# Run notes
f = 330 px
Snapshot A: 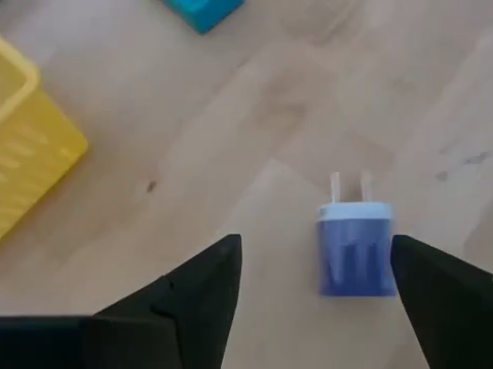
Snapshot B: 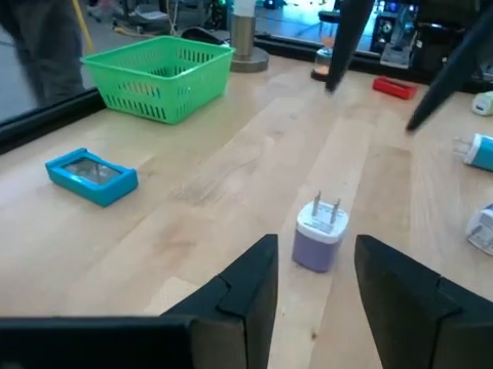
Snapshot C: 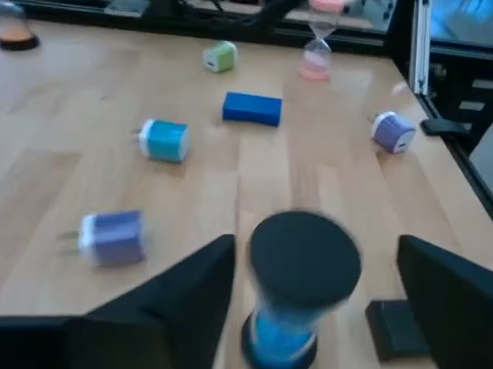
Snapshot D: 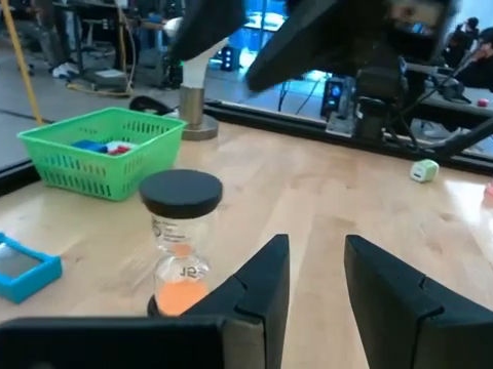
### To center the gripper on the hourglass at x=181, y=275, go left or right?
left

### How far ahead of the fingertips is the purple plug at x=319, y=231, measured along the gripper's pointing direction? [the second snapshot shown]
~81 mm

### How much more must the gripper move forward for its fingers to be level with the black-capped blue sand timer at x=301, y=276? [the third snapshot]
~7 mm

